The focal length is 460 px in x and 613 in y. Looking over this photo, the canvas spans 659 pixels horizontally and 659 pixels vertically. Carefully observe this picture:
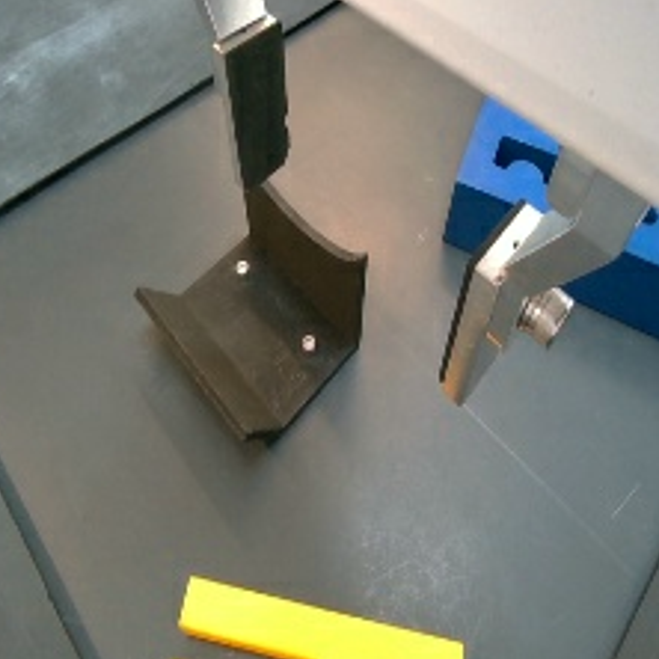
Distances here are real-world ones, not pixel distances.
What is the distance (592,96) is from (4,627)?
0.978ft

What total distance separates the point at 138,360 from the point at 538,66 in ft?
1.058

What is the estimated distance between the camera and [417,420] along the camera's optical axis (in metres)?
0.318

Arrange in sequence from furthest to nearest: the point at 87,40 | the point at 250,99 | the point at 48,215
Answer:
the point at 87,40
the point at 48,215
the point at 250,99

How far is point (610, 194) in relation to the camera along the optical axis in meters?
0.088

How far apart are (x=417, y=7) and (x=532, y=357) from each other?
0.303 metres

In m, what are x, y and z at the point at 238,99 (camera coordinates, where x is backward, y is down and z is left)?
(-0.144, -0.053, 0.028)

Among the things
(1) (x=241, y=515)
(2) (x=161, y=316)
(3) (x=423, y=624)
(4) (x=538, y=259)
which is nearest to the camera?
(4) (x=538, y=259)

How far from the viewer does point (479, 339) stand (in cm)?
12.4

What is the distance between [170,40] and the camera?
464 millimetres

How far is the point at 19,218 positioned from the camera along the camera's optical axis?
1.314 ft

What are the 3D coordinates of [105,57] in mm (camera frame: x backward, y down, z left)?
(-436, -191, 210)

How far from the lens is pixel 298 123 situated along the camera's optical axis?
1.519 feet

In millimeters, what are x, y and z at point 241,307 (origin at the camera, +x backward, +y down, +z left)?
(-351, -12, 66)

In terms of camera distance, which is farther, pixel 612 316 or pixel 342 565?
pixel 612 316

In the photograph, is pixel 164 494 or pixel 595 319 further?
pixel 595 319

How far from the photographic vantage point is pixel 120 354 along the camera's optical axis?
0.340 m

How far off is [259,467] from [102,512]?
0.100 m

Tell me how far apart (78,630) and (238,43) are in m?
0.254

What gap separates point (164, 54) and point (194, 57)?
29 mm

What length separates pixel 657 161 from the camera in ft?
0.203

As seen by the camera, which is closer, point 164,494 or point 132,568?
point 132,568

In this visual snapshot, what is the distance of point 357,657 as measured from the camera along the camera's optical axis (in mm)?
235
